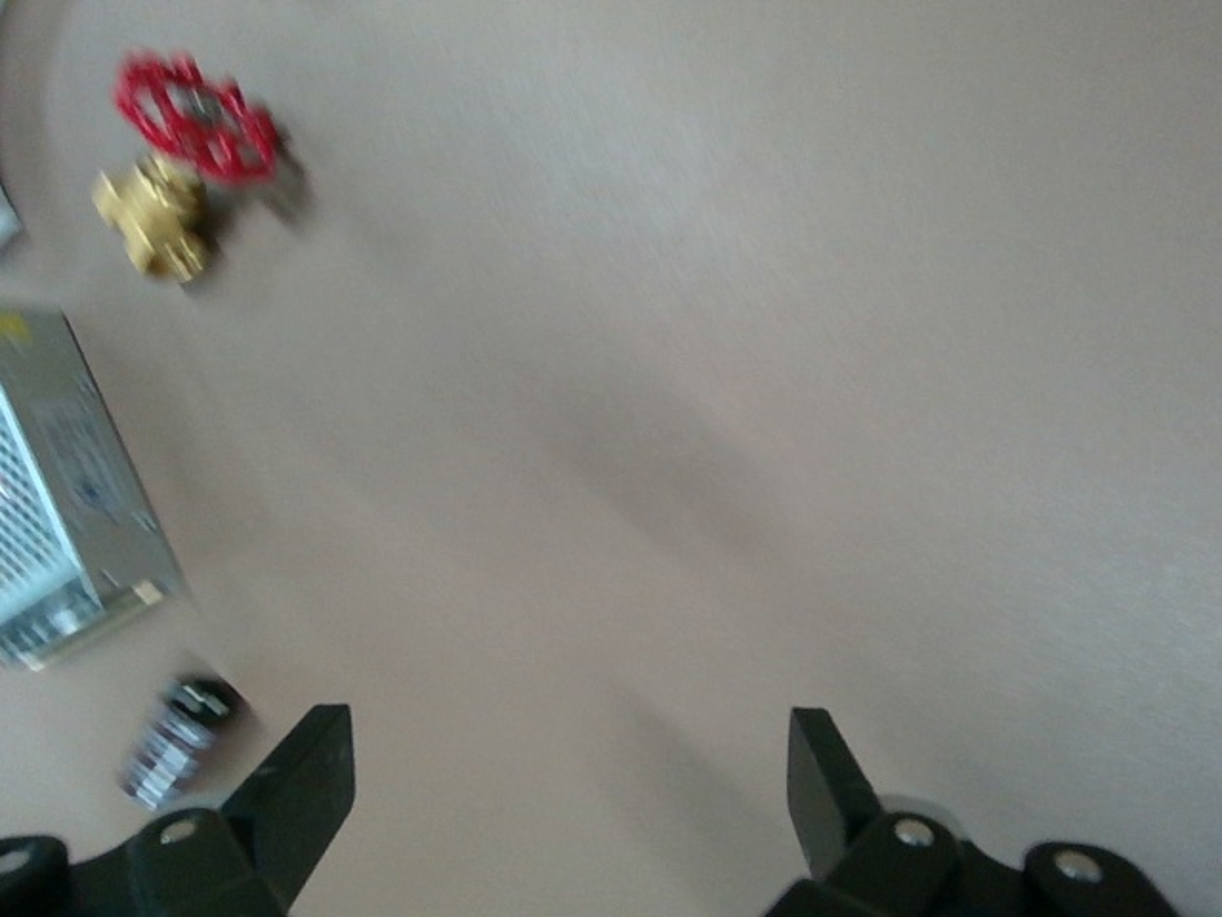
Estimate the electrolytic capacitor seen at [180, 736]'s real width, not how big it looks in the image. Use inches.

about 1.0 inches

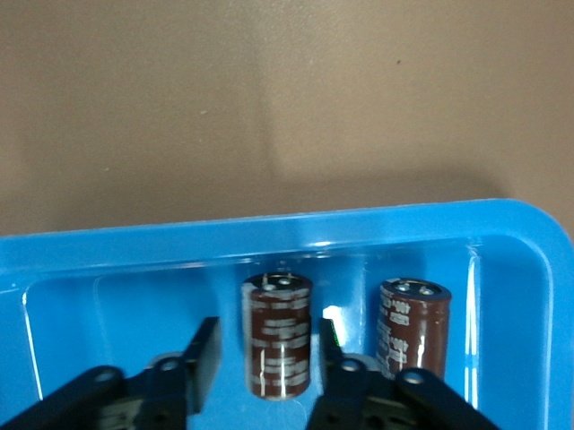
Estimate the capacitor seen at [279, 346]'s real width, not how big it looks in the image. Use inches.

about 1.1 inches

